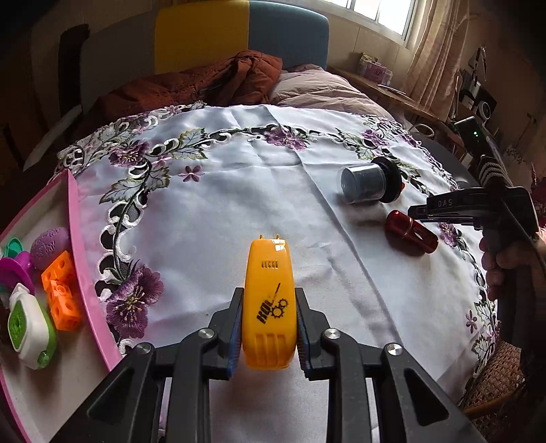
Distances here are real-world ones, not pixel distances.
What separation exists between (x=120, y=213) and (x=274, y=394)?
0.699 feet

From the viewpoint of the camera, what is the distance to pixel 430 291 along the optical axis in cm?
16.8

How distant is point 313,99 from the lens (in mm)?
475

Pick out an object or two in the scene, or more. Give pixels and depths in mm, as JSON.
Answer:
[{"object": "white embroidered cloth", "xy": [239, 191], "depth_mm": 207}]

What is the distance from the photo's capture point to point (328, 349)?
0.070 meters

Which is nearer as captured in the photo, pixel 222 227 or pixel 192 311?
pixel 192 311

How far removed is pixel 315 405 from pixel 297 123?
1.260ft

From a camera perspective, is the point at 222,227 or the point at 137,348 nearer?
the point at 137,348

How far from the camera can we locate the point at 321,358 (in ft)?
0.219

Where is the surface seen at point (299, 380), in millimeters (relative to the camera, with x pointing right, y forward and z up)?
(21, 116, -95)

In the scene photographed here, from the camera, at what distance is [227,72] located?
490mm

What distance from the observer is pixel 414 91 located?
3.171 feet

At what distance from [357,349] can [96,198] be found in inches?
10.76

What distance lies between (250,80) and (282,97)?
10.8 cm

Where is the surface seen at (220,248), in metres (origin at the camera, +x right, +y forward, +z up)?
(-0.039, 0.168, -0.008)

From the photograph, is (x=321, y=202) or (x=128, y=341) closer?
(x=128, y=341)

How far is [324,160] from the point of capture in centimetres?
26.9

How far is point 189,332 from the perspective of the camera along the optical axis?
126 millimetres
